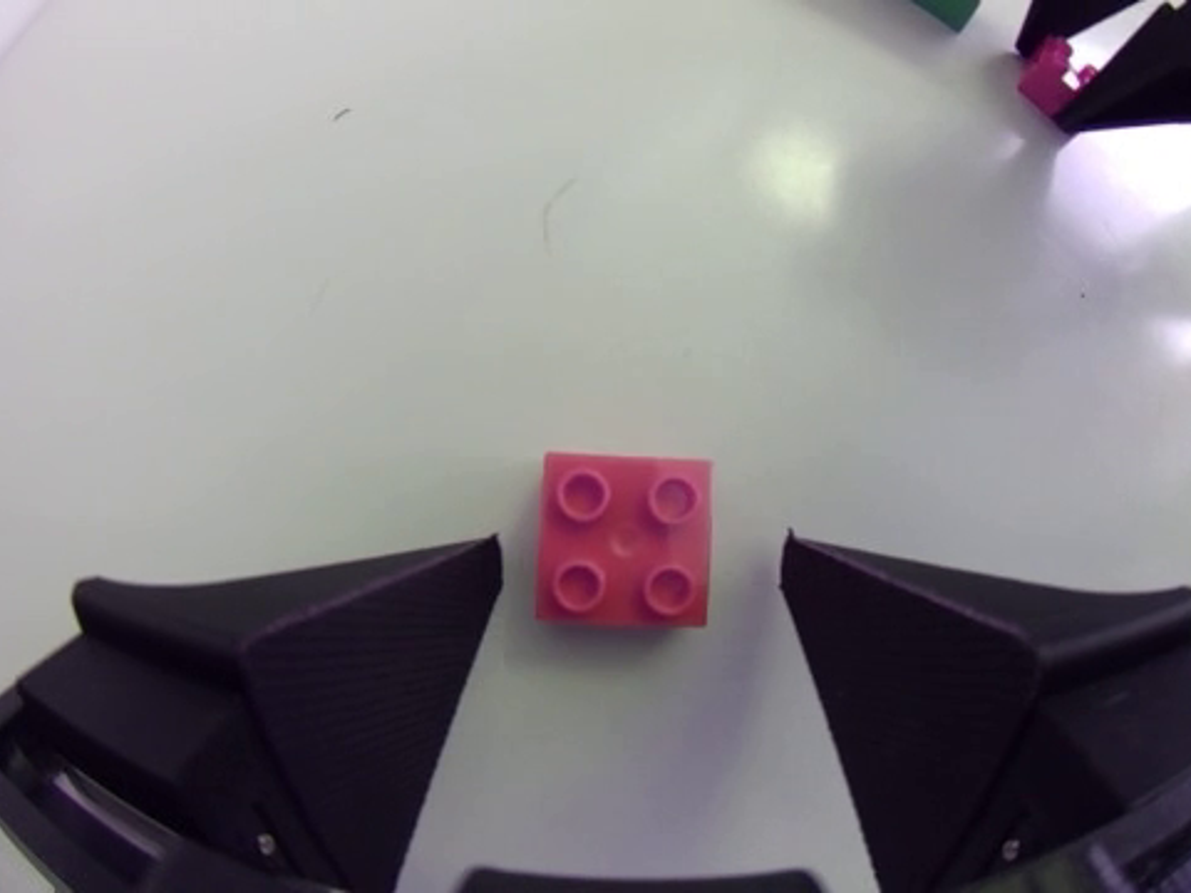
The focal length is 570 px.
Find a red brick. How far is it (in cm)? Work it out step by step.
Pixel: (624, 542)
Edge pixels: (619, 627), (627, 458)
Span in pixels = √((627 - 619)² + (627 - 458)²) = 169 px
Real span ≈ 3.0 cm
Depth = focal length · real span / span in pixels = 570 · 3.0 / 169 = 10.1 cm
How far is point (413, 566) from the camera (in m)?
0.083
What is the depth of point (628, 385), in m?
0.125
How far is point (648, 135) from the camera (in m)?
0.139
